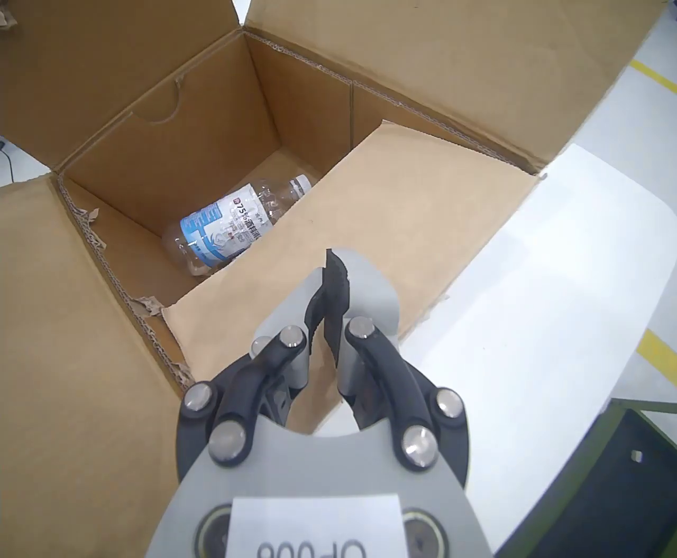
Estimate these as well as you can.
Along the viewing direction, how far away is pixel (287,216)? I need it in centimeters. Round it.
19
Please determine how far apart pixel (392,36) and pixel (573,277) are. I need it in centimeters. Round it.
31
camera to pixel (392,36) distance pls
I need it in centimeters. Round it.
17
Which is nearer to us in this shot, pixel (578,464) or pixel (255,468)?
pixel (255,468)
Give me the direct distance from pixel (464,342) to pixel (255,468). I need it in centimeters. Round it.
27
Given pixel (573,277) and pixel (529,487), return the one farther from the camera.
pixel (573,277)
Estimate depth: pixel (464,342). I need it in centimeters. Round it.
27
